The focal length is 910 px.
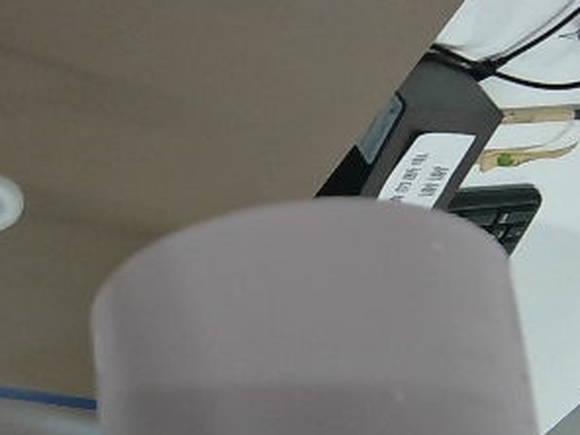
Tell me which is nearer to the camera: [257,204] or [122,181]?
[122,181]

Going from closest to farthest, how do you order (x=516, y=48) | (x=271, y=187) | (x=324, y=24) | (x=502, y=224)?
(x=324, y=24), (x=271, y=187), (x=516, y=48), (x=502, y=224)

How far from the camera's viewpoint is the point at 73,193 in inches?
18.12

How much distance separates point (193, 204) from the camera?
1.632 feet

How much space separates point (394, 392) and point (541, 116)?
2.044 feet

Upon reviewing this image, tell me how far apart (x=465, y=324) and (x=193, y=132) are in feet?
1.129

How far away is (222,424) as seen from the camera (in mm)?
119

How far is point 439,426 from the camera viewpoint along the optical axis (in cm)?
12.0

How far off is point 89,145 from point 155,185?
0.047 m

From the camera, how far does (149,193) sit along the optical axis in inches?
18.89

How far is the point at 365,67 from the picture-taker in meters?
0.470

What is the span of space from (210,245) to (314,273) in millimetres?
16

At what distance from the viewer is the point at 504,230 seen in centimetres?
77.9

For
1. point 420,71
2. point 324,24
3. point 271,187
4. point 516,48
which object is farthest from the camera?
point 516,48

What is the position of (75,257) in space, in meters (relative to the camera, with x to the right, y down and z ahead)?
(-0.117, 0.022, 0.493)

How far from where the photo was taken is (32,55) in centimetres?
39.5

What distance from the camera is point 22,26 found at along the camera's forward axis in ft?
1.258

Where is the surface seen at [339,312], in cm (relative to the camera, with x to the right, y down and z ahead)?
(0.7, 1.3, 12.1)

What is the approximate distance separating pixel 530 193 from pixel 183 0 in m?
0.450

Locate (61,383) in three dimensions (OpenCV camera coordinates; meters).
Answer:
(-0.144, 0.104, 0.567)

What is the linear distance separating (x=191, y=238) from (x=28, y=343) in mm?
431

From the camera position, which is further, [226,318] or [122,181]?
[122,181]

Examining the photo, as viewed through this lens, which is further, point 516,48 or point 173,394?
point 516,48
